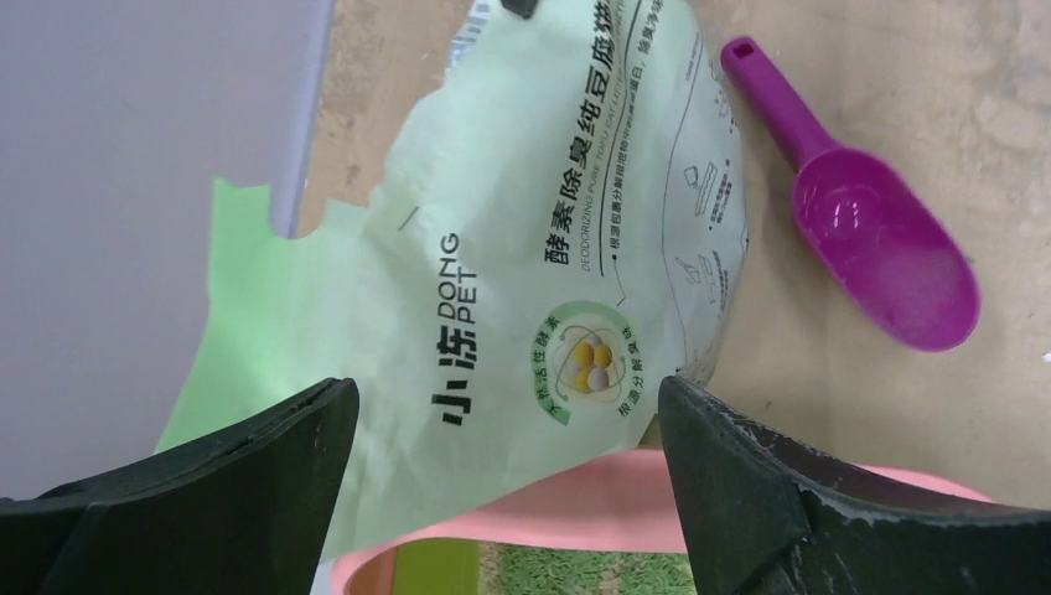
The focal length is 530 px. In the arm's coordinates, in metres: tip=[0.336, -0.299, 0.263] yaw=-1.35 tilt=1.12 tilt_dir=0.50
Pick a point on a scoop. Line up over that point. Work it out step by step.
Scoop: pixel (881, 242)
Spot straight below the gripper: (584, 398)
Gap right in the image ≈ 0.113 m
Gap up in the image ≈ 0.089 m
Image right, in the arm's axes = (cos(yaw), sin(yaw)) = (cos(-1.35), sin(-1.35)) = (0.219, -0.976)
Image up, in the arm's axes = (-sin(yaw), cos(yaw)) = (0.976, 0.219)
Move = gap right × image right + gap up × image up = 0.113 × (0.219, -0.976) + 0.089 × (0.976, 0.219) = (0.112, -0.091) m
New position = tip + move = (0.336, -0.299) + (0.112, -0.091) = (0.448, -0.390) m
Length of the move = √(0.112² + (-0.091)²) = 0.144 m
Lined up to begin with (within 0.02 m)? 0.144 ≥ 0.02, so no
